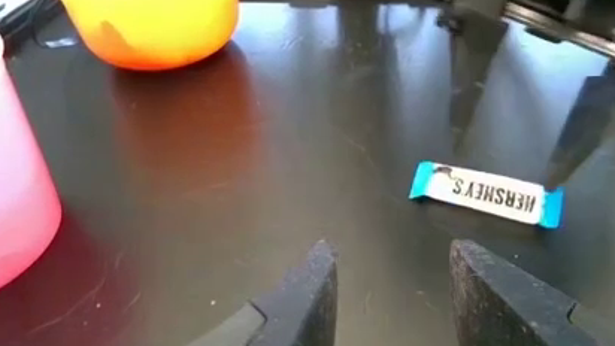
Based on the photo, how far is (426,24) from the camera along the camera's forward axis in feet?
1.63

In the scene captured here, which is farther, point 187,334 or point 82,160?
point 82,160

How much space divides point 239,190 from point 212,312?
0.10 meters

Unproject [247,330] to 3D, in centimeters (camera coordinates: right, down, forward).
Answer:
(-0.8, 2.1, 6.6)

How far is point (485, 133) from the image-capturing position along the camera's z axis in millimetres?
359

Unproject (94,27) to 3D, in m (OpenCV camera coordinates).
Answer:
(-0.178, -0.122, 0.417)

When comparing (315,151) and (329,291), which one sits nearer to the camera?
(329,291)

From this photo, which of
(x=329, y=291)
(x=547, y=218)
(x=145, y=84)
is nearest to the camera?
(x=329, y=291)

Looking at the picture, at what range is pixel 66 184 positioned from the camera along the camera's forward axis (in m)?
0.35

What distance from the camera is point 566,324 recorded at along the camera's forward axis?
6.5cm

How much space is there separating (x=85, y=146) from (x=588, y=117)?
35.3 cm

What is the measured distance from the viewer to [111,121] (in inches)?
16.18

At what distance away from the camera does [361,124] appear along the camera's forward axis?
379mm

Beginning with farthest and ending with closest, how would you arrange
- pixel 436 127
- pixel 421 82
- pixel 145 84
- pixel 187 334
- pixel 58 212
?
pixel 145 84, pixel 421 82, pixel 436 127, pixel 58 212, pixel 187 334

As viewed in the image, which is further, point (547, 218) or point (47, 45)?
point (47, 45)

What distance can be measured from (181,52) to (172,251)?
0.21 metres

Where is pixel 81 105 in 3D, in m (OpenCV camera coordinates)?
(-0.196, -0.059, 0.432)

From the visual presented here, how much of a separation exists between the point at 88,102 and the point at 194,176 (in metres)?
0.15

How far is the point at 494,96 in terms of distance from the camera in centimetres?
39.3

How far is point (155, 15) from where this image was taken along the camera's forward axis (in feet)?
1.33

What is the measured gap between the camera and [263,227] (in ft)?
1.01

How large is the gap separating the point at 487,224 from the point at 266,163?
15.8 centimetres

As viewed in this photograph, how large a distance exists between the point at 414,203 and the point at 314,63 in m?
0.20
